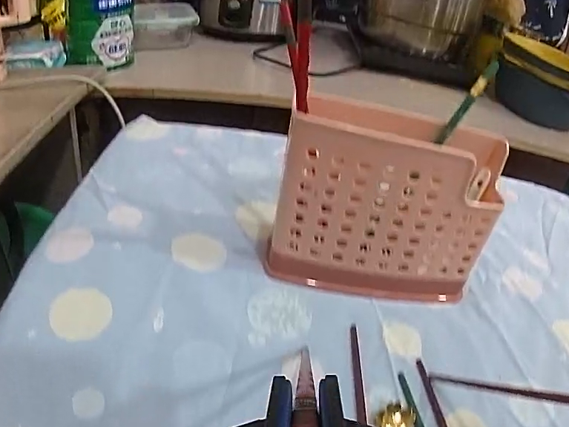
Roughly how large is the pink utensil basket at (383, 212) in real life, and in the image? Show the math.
Physical size: about 15.9 cm
Edge pixels: (372, 296), (406, 113)
Apparent size = sqrt((406 - 372)^2 + (296 - 113)^2) = 186 px
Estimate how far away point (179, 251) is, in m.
0.390
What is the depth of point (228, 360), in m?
0.320
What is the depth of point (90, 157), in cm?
76.0
